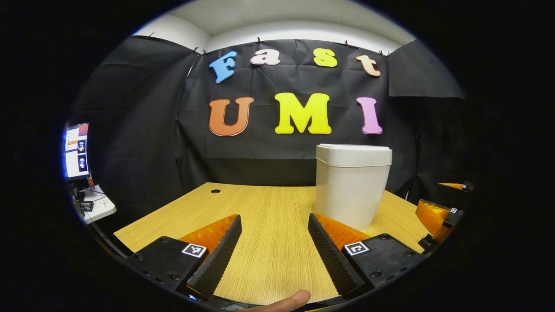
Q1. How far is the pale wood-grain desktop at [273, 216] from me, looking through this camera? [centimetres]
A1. 47

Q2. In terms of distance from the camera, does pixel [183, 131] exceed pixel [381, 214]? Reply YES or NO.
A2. YES

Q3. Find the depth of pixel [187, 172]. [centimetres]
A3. 84

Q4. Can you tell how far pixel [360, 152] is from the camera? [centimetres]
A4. 29

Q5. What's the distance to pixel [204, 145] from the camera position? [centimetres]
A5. 83

